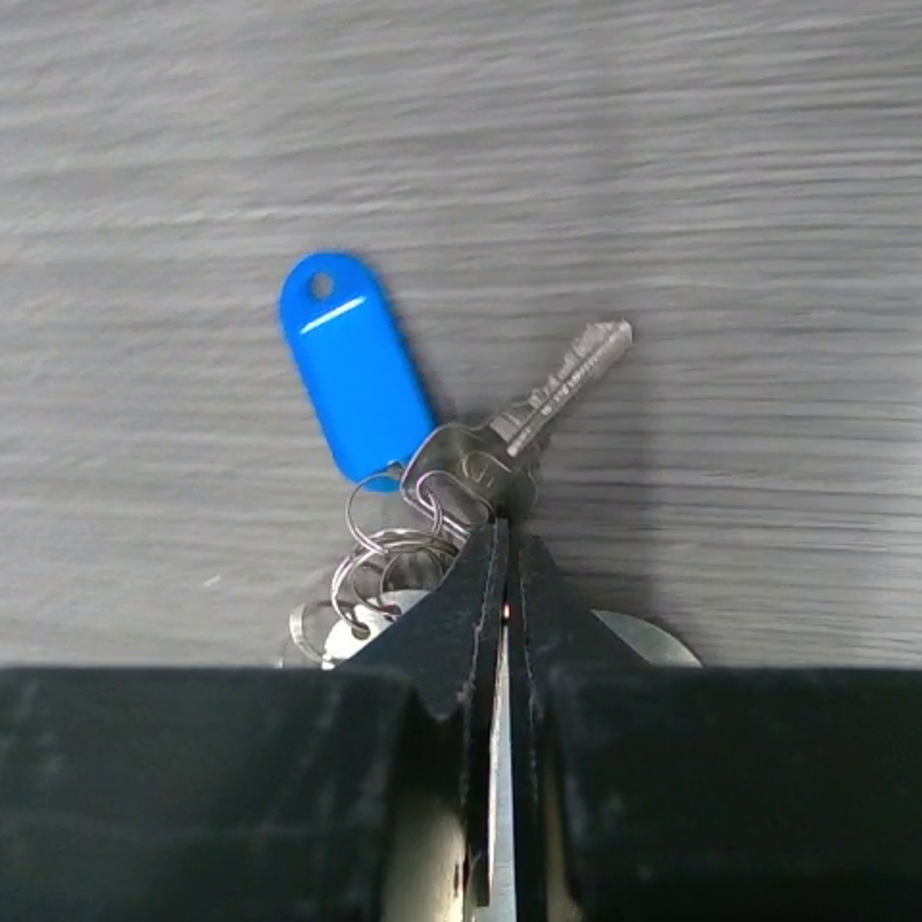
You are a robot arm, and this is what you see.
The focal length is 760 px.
At full length, the blue tag measures close to 0.04 m.
